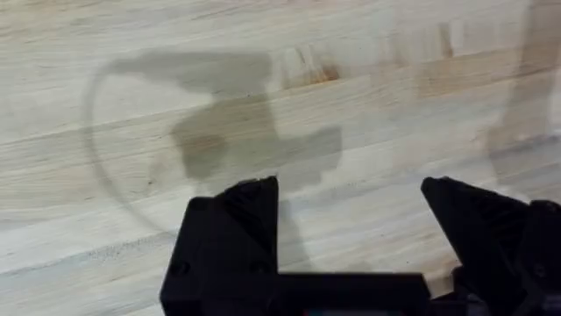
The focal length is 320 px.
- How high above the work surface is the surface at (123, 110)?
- 0.0 cm.
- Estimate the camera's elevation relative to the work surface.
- 38.4 cm.
